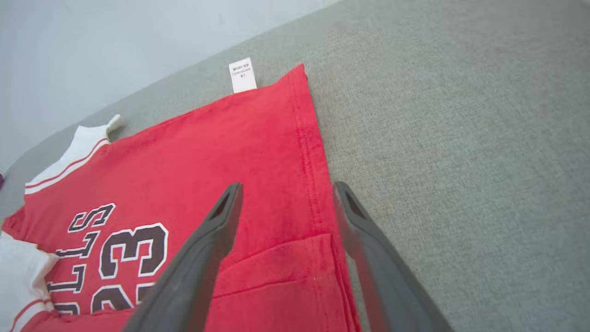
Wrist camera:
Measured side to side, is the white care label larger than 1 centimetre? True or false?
True.
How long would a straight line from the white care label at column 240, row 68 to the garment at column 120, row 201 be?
Just about 18.1 centimetres.
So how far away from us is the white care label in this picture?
22.9 centimetres.
